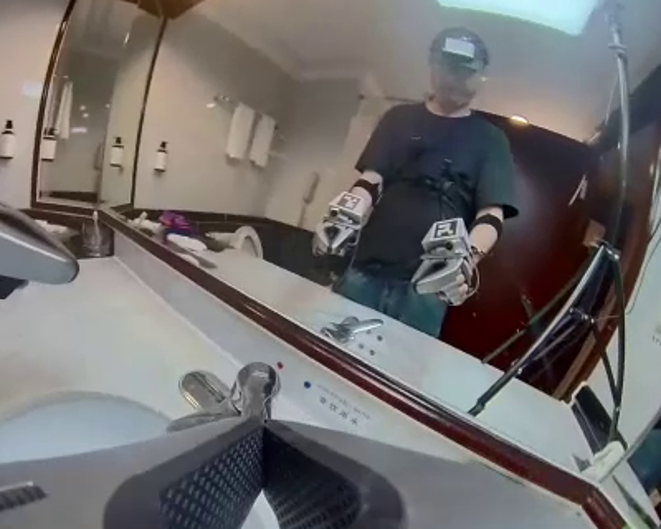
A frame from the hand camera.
Now find how far the spot at pixel <278, 166> is from the spot at pixel <425, 404>.
A. 2039 mm B. 8221 mm C. 1015 mm D. 4094 mm
A.
Quick one: depth of the spot at pixel <433, 440>?
A. 153 mm B. 265 mm
B.
Guess how far the spot at pixel <316, 402> is from the lens.
A. 337 mm B. 227 mm C. 102 mm D. 152 mm
A.
What's nearer the camera in this picture, the spot at pixel <351, 428> or the spot at pixel <121, 123>?
A. the spot at pixel <121, 123> B. the spot at pixel <351, 428>
B.
What is the distance between the camera and the spot at pixel <278, 166>?
A. 1984 mm B. 1362 mm C. 2890 mm D. 4210 mm
A.
Tell me if the spot at pixel <425, 404> is nearer to the camera than 220 mm.
A. Yes B. No
B.
Find the distance between the spot at pixel <460, 167> and the camera.
A. 751 mm B. 428 mm
A.
